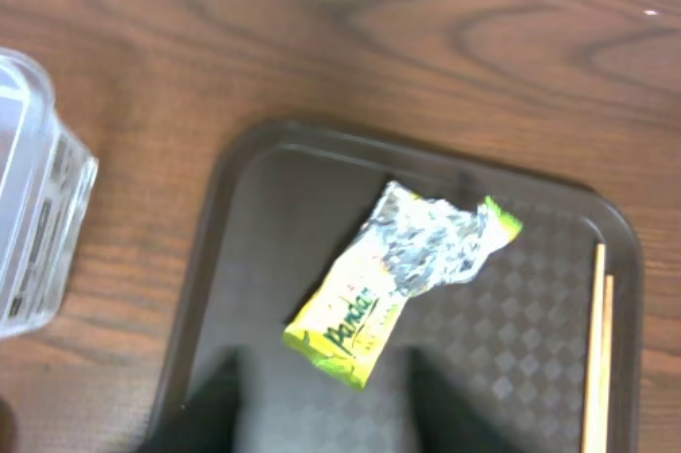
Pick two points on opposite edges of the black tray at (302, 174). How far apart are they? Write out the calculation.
Real size ≈ 31.7 cm
Edges: (186, 283), (640, 301)
Size in pixels = √((640 − 186)² + (301 − 283)²) = 454 px
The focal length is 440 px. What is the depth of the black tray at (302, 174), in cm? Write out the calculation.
Depth = focal length × real size ÷ size in pixels = 440 × 31.7 ÷ 454 = 30.7 cm
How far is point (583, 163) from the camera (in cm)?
33.7
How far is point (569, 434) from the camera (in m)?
0.298
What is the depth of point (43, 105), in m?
0.179
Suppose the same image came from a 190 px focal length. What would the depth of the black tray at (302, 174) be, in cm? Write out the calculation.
Depth = focal length × real size ÷ size in pixels = 190 × 31.7 ÷ 454 = 13.3 cm
